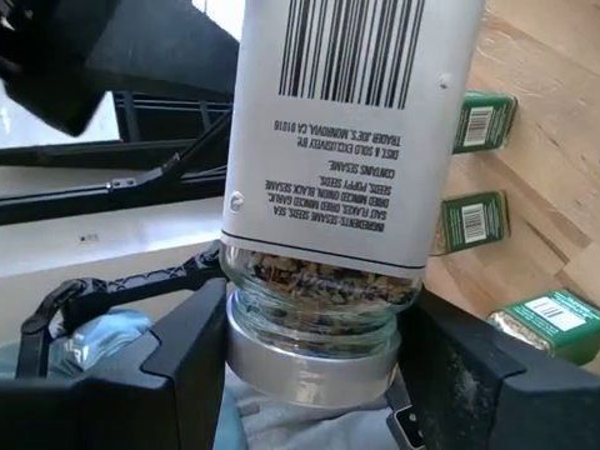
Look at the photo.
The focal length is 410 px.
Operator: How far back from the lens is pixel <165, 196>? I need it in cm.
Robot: Roughly 61 cm.
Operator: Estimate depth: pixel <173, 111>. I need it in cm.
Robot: Roughly 264 cm.
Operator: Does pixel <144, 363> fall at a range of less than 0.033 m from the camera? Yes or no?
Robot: No.
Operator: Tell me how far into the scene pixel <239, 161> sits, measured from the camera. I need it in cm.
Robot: Roughly 8 cm.
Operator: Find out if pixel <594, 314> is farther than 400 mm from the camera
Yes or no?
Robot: No.
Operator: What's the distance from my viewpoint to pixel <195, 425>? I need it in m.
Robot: Roughly 0.07 m.
